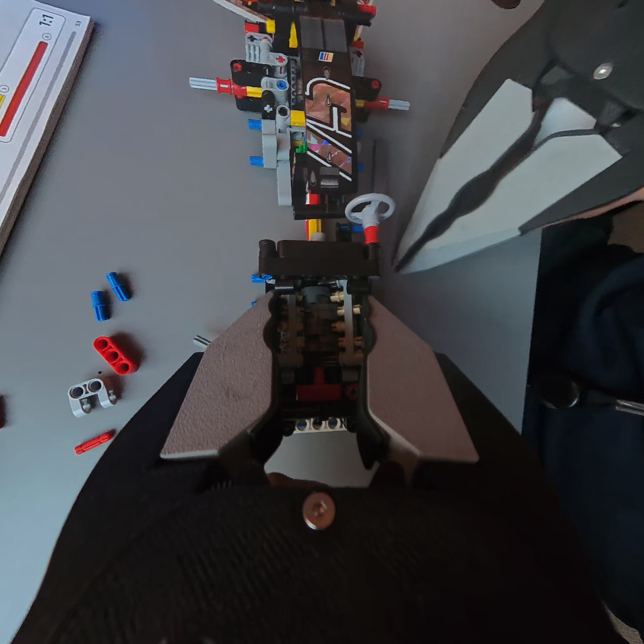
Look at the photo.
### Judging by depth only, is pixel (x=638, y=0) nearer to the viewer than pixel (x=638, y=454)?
yes

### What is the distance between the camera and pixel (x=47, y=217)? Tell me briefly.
Around 5.8 in.

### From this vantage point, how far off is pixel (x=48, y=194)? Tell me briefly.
Roughly 5.8 in.

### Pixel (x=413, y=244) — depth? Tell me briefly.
Close to 6.3 in.

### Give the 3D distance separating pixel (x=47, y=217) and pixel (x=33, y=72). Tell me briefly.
About 3.3 in.

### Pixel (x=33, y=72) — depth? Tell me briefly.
Approximately 6.0 in.

